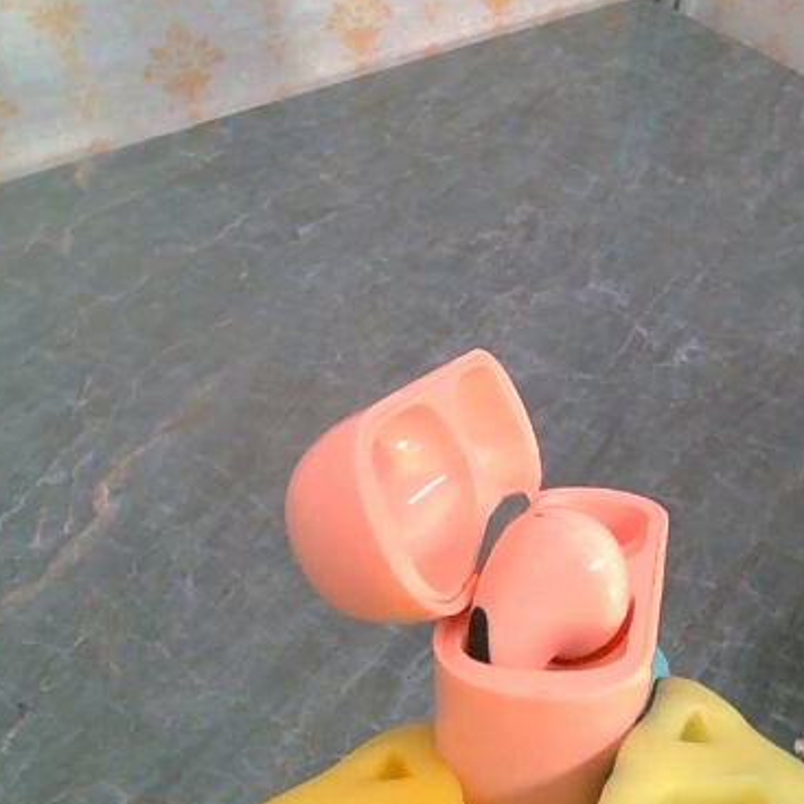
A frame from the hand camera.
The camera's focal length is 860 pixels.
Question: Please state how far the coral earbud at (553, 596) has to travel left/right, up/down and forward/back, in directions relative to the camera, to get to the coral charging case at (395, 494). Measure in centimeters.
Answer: 1.5 to the left / 1.0 up / 0.0 forward

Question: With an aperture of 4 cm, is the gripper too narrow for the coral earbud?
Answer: no

